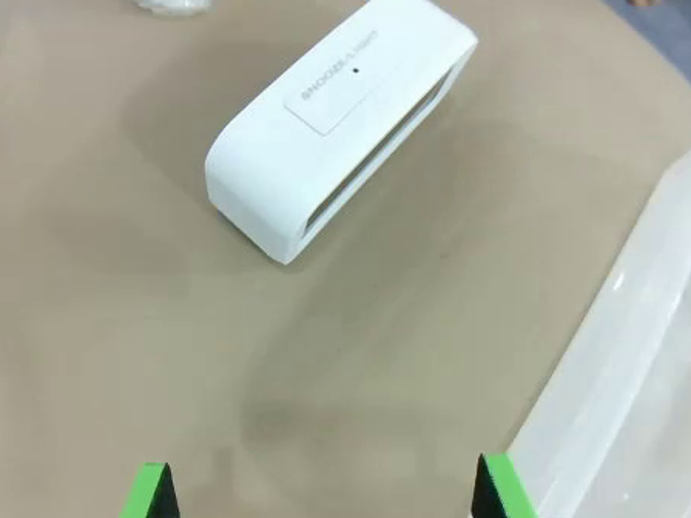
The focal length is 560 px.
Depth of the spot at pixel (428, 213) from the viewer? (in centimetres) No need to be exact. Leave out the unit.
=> 29
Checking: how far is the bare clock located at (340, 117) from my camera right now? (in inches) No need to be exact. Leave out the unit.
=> 9
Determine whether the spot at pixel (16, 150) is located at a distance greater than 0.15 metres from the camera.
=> yes
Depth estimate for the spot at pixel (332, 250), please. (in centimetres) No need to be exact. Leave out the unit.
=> 28
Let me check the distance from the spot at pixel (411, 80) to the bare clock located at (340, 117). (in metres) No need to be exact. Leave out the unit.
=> 0.04
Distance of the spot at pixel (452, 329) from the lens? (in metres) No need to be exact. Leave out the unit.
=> 0.28
